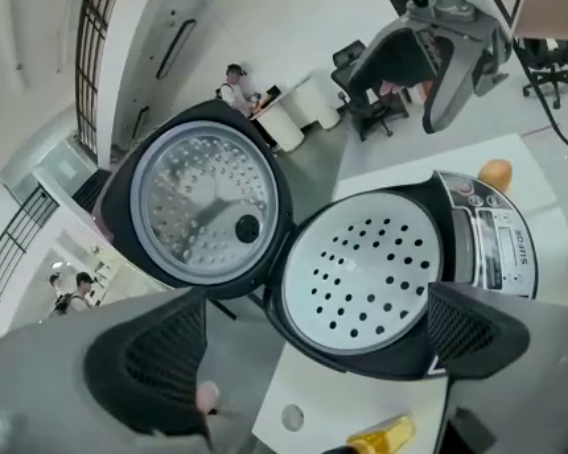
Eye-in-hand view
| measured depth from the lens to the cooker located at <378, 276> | 257 mm |
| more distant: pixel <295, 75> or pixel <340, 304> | pixel <295, 75> |
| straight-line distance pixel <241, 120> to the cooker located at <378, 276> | 310 mm |
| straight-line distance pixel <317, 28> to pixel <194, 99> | 2498 mm |
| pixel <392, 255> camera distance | 258 mm |
